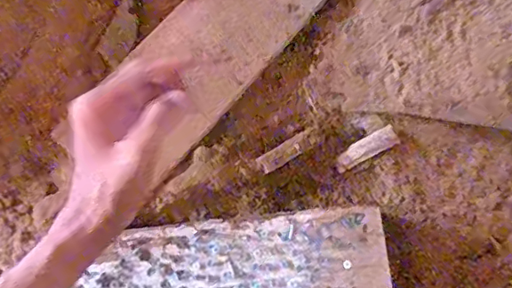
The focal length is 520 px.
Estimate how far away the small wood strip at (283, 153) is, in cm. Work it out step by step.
Endpoints: (258, 166), (317, 130)
Physical size ≈ 7.1 cm
Size in pixels = √((317 - 258)² + (166 - 130)²) = 69 px
Depth = focal length · physical size / size in pixels = 520 · 7.1 / 69 = 53.5 cm
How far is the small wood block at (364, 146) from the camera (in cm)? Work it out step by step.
Endpoints: (336, 164), (396, 133)
Physical size ≈ 7.2 cm
Size in pixels = √((396 - 336)² + (164 - 133)²) = 68 px
Depth = focal length · physical size / size in pixels = 520 · 7.2 / 68 = 55.1 cm
